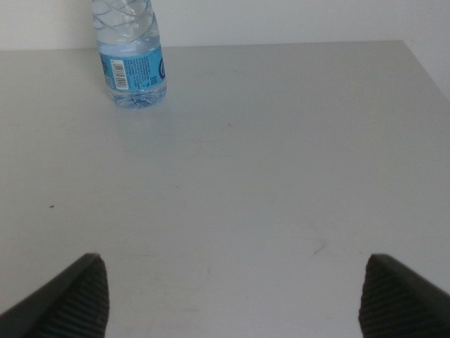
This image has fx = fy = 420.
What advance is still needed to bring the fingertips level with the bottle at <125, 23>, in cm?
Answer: The bottle at <125, 23>: 33.9 cm.
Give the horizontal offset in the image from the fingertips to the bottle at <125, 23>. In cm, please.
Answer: That's 9.5 cm to the left.
